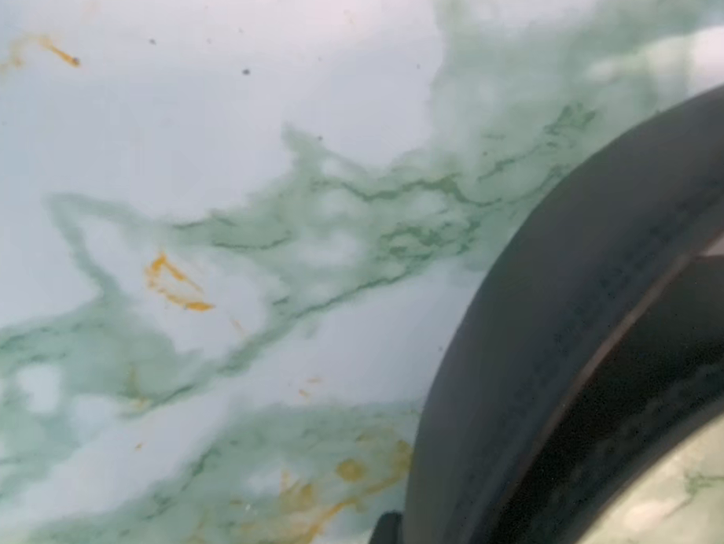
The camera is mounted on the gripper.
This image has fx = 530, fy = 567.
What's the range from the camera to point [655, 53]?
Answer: 88 millimeters.
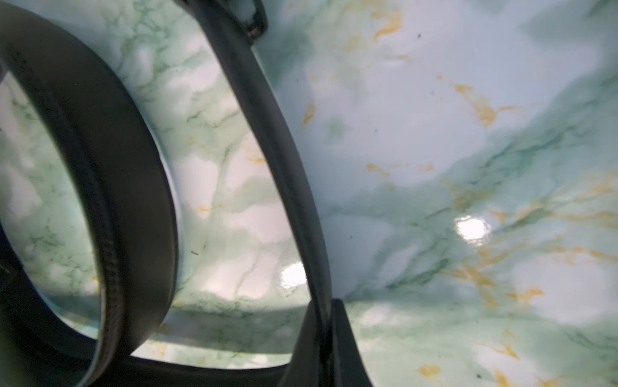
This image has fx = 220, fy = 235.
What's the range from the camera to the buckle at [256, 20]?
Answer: 81 millimeters.
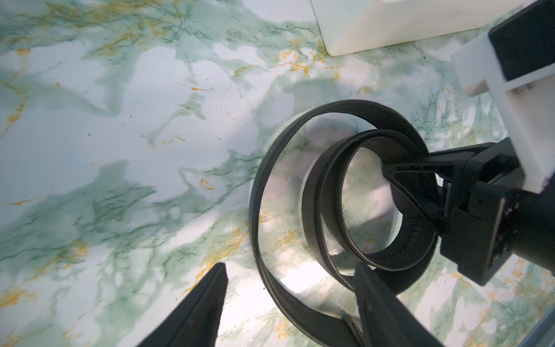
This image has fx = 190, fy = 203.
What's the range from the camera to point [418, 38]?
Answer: 239 millimeters.
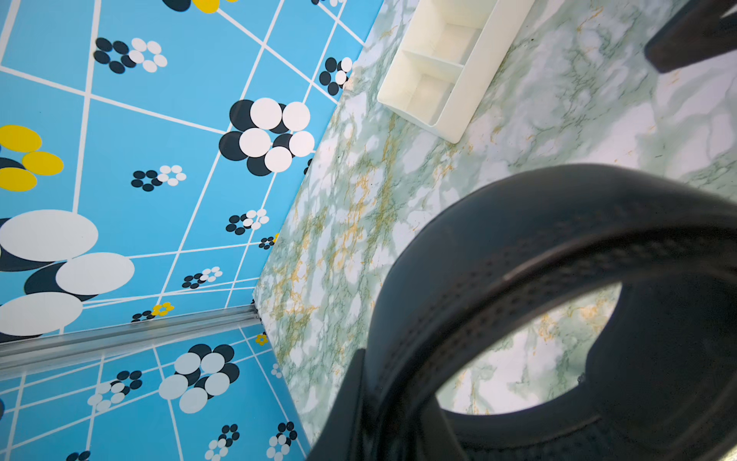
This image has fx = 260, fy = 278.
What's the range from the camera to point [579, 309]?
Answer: 262 millimeters.
